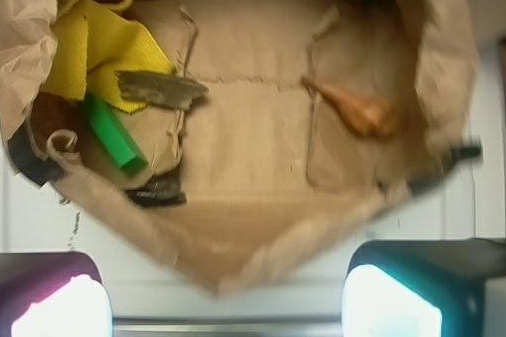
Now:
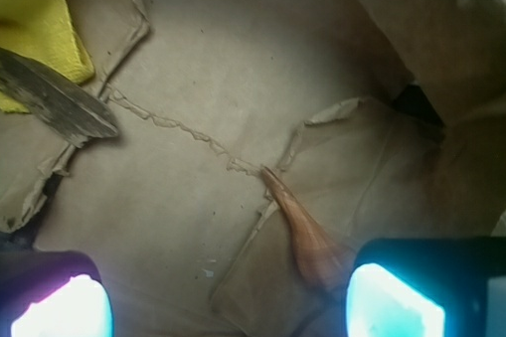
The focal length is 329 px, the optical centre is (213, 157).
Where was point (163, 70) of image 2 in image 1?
[213, 48]
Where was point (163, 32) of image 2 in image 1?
[203, 26]
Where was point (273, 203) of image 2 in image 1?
[318, 95]
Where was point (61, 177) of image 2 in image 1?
[181, 137]
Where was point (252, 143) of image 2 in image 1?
[286, 68]
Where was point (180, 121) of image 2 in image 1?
[237, 74]
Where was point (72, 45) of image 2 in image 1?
[159, 51]
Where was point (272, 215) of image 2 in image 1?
[321, 103]
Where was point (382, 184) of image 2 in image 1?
[380, 54]
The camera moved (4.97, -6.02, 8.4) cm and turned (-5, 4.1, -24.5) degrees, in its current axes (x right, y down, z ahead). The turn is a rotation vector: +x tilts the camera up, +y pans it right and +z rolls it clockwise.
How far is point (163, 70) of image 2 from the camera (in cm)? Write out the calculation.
Same point in image 1: (213, 48)
Lens distortion: small
With the camera's turn undone = (213, 48) rotated by (5, -4.1, 24.5) degrees = (243, 22)
Shift in x = 243 - 163 = 80 px
Pixels from centre = 243 - 213 = 30 px
Depth = (focal length * move right - pixels from centre * move ahead) / shift = (329 * 4.97 - 30 * 8.4) / 80 = (1635.13 - 252) / 80 = 1383.13 / 80 = 17.3 cm
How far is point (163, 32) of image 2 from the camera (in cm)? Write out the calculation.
Same point in image 1: (203, 26)
Lens distortion: small
With the camera's turn undone = (203, 26) rotated by (5, -4.1, 24.5) degrees = (243, -4)
Shift in x = 243 - 163 = 80 px
Pixels from centre = 243 - 213 = 30 px
Depth = (focal length * move right - pixels from centre * move ahead) / shift = (329 * 4.97 - 30 * 8.4) / 80 = (1635.13 - 252) / 80 = 1383.13 / 80 = 17.3 cm
